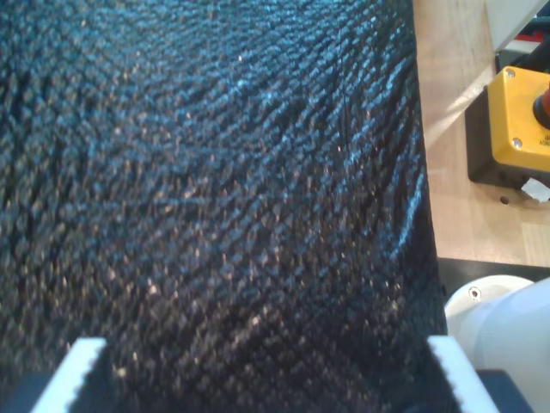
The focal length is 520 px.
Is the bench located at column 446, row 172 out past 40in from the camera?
nope
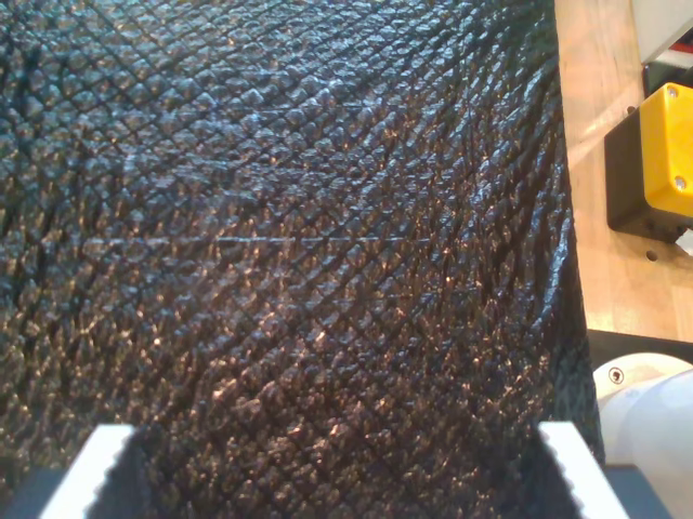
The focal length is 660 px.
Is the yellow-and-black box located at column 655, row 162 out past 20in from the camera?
nope
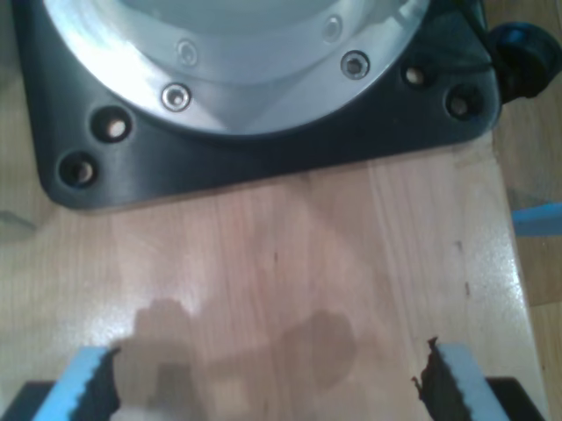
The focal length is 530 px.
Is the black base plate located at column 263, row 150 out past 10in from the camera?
nope
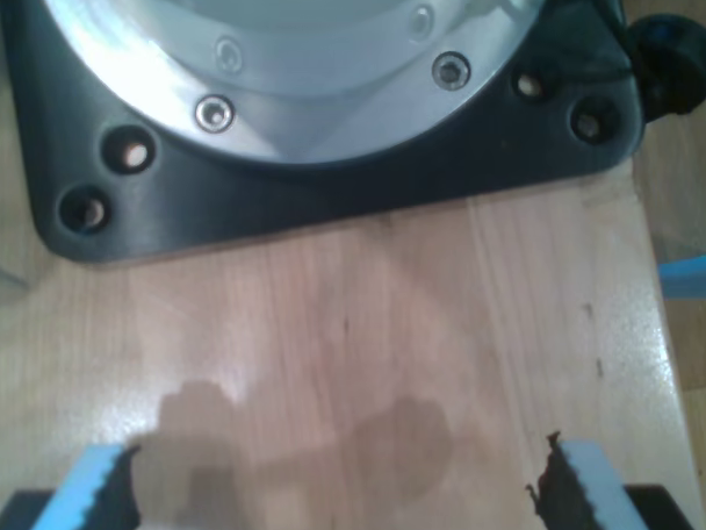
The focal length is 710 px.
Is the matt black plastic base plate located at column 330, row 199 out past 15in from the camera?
nope
